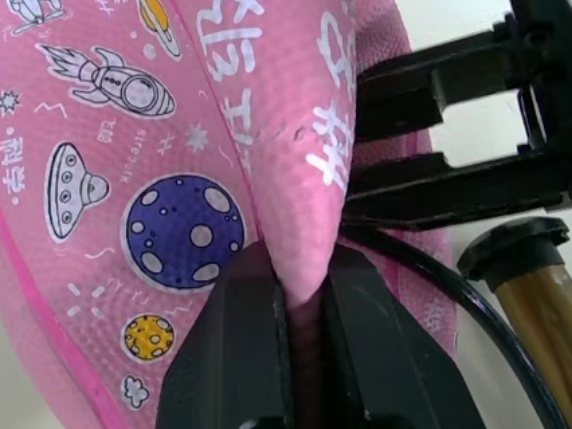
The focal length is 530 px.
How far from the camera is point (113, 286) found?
112mm

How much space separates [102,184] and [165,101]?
25 mm

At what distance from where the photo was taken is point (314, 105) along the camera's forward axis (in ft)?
0.238

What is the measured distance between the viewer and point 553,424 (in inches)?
6.52

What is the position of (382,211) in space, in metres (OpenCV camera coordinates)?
(0.024, -0.001, 0.139)

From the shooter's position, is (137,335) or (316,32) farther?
(137,335)

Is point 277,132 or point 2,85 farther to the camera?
point 2,85

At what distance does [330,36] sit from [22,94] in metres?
0.085

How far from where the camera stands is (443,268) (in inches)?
5.59

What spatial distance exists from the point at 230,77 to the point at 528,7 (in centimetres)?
8.8

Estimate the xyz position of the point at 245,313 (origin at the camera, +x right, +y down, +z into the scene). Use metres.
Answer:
(-0.005, 0.012, 0.067)

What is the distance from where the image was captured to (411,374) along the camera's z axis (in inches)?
2.51

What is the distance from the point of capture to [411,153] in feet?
0.507

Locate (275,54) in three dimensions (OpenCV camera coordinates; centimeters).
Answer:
(-0.2, -2.2, 7.2)

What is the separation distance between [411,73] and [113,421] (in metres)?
0.112

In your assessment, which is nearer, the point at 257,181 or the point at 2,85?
the point at 257,181

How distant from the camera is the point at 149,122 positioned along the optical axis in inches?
4.80

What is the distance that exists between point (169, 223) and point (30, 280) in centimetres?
3.4

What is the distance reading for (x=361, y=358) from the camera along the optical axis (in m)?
0.064

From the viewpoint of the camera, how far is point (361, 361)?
0.064 metres
